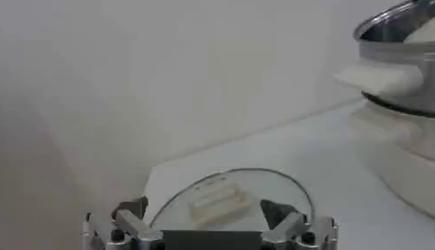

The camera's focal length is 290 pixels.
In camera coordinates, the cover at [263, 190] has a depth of 0.524 meters.
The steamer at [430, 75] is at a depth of 0.275 meters.
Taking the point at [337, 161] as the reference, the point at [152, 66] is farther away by 0.134 meters.
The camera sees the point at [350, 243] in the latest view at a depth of 0.374 meters.
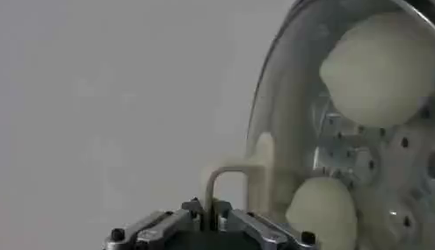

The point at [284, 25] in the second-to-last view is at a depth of 0.644 meters.
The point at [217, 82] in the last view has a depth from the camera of 0.527 meters.
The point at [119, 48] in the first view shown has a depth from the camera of 0.643 meters.
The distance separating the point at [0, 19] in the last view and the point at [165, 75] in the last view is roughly 0.304 meters.
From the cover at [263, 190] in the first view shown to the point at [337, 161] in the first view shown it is 0.140 meters.
